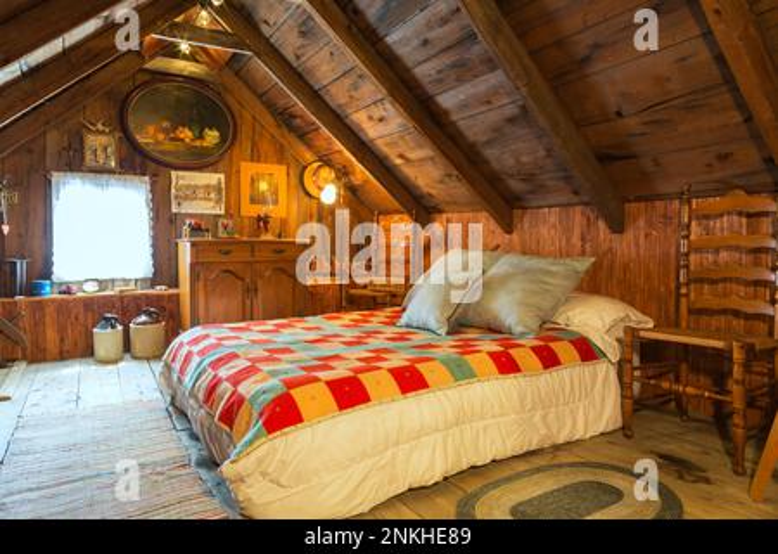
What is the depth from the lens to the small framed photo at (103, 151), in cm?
410.5
